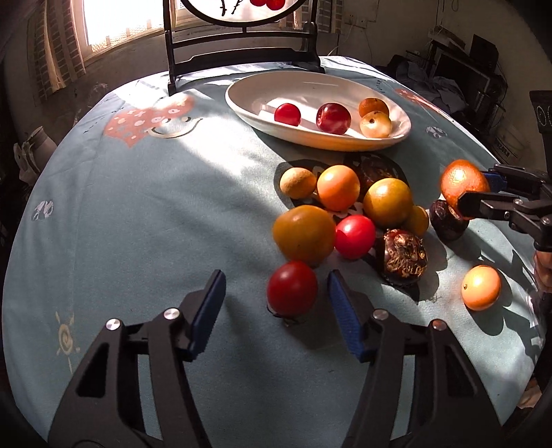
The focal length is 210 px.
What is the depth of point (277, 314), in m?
0.11
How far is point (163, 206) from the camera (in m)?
0.16
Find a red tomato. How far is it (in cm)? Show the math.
Position in the image: (292, 288)
Edge pixels: (266, 289), (318, 289)
Span in the image = 318 - 266 = 52 px
Real span ≈ 2.8 cm
Distance = focal length × real span / span in the image = 210 × 2.8 / 52 = 11.3 cm
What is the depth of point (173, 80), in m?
0.33
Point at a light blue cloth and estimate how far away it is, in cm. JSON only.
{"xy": [138, 224], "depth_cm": 14.7}
